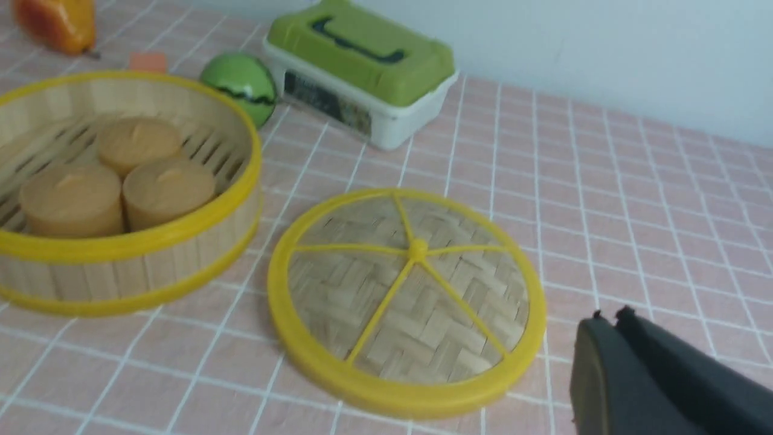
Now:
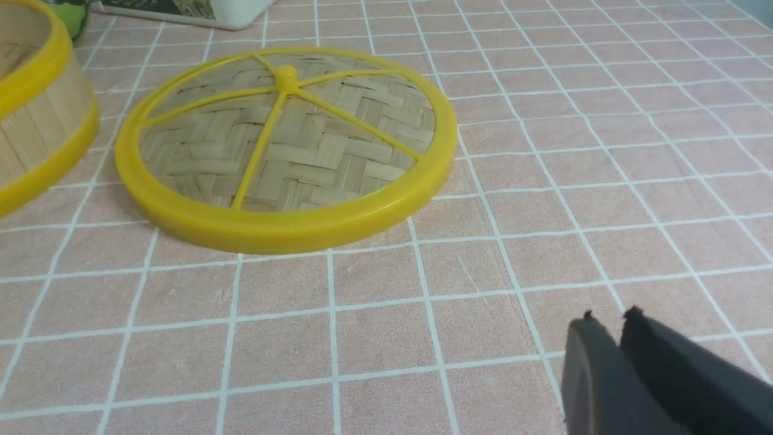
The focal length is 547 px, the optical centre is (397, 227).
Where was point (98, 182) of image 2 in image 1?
[247, 288]
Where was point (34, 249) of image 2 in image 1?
[190, 342]
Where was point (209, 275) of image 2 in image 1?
[314, 413]
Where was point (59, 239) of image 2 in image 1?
[208, 341]
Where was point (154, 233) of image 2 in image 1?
[280, 357]
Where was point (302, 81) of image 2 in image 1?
[429, 251]
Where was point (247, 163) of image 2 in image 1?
[367, 321]
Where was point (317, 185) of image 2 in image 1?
[417, 360]
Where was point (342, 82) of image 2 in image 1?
[460, 257]
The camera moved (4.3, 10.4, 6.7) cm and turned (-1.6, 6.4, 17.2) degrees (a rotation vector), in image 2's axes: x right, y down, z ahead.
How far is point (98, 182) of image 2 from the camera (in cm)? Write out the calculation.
In image 1: (247, 288)
Lens distortion: small
Corrected for the turn = (247, 288) rotated by (1.6, -6.4, -17.2) degrees = (204, 327)
Disparity in y = 327 - 182 = 145 px
Pixels from centre = 327 - 227 = 100 px
Depth = (focal length · move down - pixels from centre · move ahead) / disparity = (547 · 10.4 - 100 · 6.7) / 145 = (5688.8 - 670) / 145 = 5018.8 / 145 = 34.6 cm
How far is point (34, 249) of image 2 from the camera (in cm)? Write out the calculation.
In image 1: (190, 342)
Lens distortion: small
Corrected for the turn = (190, 342) rotated by (1.6, -6.4, -17.2) degrees = (163, 399)
Disparity in y = 399 - 249 = 150 px
Pixels from centre = 399 - 227 = 172 px
Depth = (focal length · move down - pixels from centre · move ahead) / disparity = (547 · 10.4 - 172 · 6.7) / 150 = (5688.8 - 1152.4) / 150 = 4536.4 / 150 = 30.2 cm
